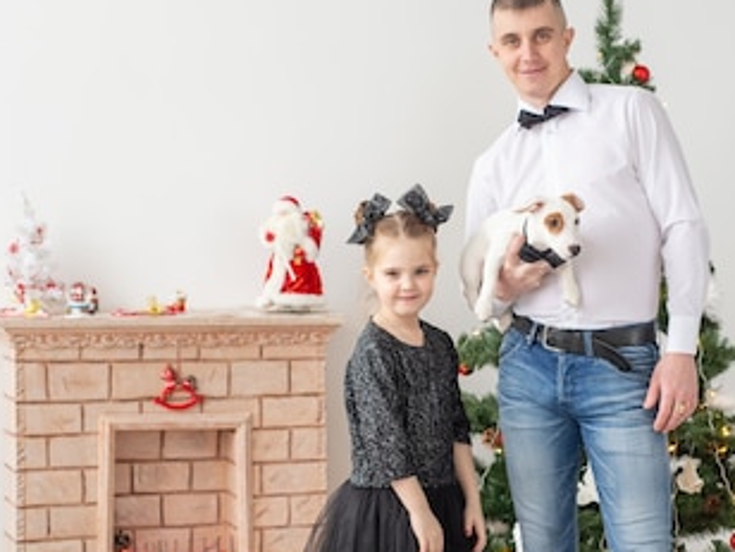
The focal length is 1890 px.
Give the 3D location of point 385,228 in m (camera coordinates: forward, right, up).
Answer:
(3.58, 0.03, 0.09)

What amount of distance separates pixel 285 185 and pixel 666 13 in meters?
1.13

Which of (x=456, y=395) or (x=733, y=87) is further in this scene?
(x=733, y=87)

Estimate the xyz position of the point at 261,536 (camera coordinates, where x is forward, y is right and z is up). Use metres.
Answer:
(4.59, -0.26, -0.63)

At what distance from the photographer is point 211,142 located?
4767mm

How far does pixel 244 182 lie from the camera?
479cm

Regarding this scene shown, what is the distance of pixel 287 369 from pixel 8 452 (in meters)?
0.71

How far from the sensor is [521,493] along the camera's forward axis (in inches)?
142

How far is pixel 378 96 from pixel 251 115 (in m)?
0.33

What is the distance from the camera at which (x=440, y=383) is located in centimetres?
363

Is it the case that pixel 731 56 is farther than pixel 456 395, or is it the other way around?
pixel 731 56

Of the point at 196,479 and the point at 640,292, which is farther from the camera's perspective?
the point at 196,479

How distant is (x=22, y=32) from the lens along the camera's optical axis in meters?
4.66

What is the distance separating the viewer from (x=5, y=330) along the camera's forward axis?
4.42m

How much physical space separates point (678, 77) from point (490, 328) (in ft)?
3.49

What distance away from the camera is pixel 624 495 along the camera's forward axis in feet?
11.1

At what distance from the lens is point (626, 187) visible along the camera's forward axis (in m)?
3.48

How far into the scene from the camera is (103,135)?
470cm

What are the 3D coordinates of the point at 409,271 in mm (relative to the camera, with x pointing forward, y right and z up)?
(3551, 79, 9)

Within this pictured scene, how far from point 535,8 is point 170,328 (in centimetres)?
143

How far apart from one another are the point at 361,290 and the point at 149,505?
77 centimetres
